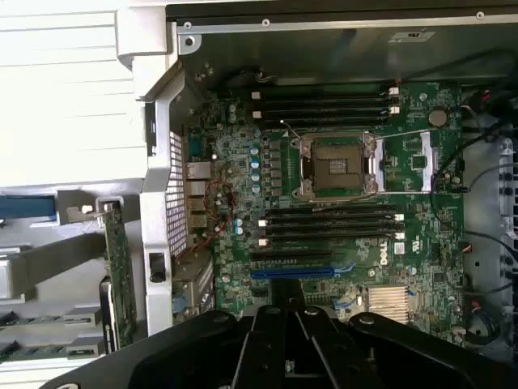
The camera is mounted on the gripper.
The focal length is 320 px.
Does the width of the cpu socket exceed 4 cm? Return a boolean.
true
What is the distance between the camera and the green motherboard located at column 366, row 247? In centimetres, please. Round it. Number only.
36
